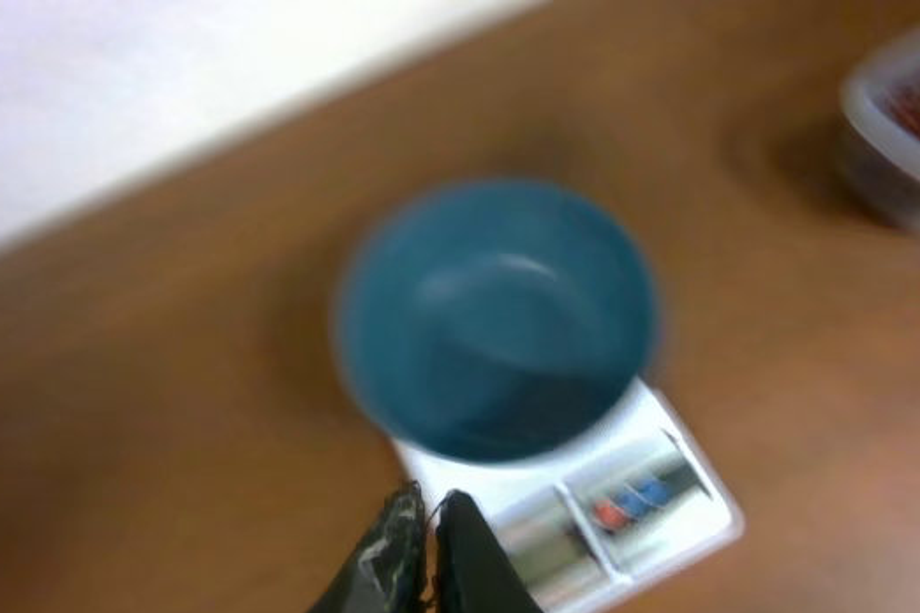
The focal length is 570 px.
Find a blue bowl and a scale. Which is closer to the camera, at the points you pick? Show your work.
Blue bowl: pixel (497, 307), depth ≈ 36.8 cm
Scale: pixel (607, 511), depth ≈ 32.5 cm
Comparison: 32.5 < 36.8
Answer: scale
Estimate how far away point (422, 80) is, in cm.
52.7
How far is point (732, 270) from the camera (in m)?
0.398
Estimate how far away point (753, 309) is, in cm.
38.3
